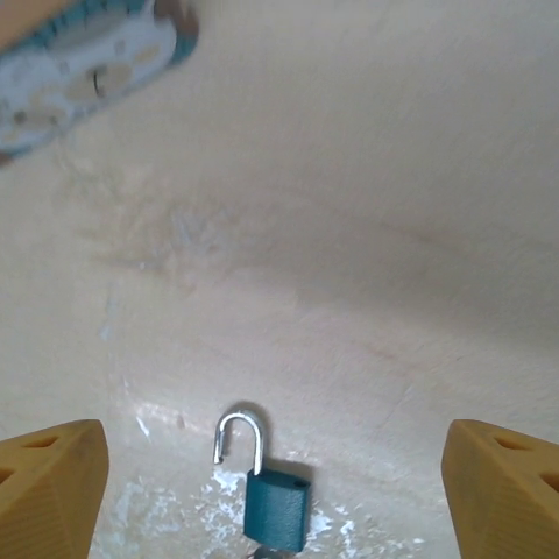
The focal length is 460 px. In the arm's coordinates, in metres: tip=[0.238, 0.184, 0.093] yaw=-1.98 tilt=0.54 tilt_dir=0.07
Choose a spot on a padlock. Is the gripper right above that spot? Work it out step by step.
Padlock: pixel (278, 495)
Going straight down, the gripper lands at: (335, 367)
Offset right in the picture ~ -0.020 m
Offset up in the picture ~ -0.047 m
Picture right, in the arm's axes = (cos(yaw), sin(yaw)) = (cos(-1.98), sin(-1.98)) = (-0.398, -0.917)
Picture up, in the arm's axes = (-sin(yaw), cos(yaw)) = (0.917, -0.398)
Move = offset right * picture right + offset up * picture up = -0.020 * (-0.398, -0.917) + (-0.047) * (0.917, -0.398) = (-0.035, 0.037) m
Target = tip + move = (0.238, 0.184) + (-0.035, 0.037) = (0.203, 0.221) m
Distance to move = sqrt((-0.035)**2 + 0.037**2) = 0.051 m
Lined up (within 0.02 m)? 0.051 >= 0.02, so no
